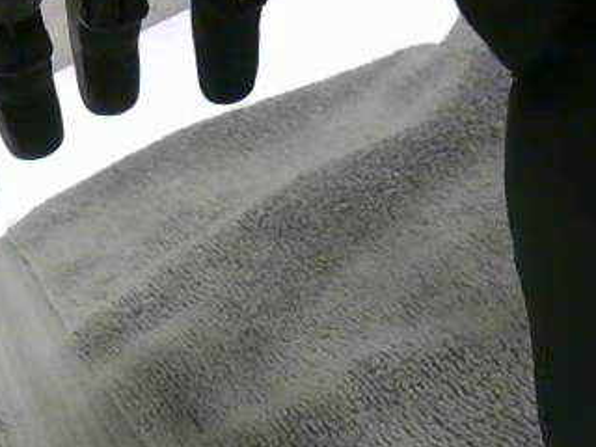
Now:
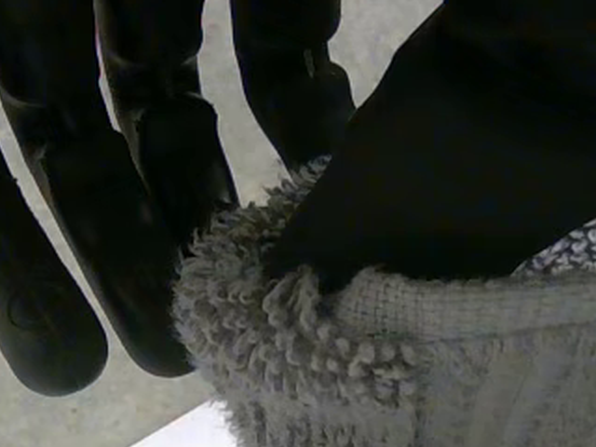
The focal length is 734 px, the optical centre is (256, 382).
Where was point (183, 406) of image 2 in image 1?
out of view
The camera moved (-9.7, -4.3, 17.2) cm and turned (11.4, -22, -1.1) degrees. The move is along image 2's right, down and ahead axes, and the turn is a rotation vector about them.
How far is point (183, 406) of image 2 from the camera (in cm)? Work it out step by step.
In image 1: out of view, so can't triangulate
Depth by eye: about 63.2 cm
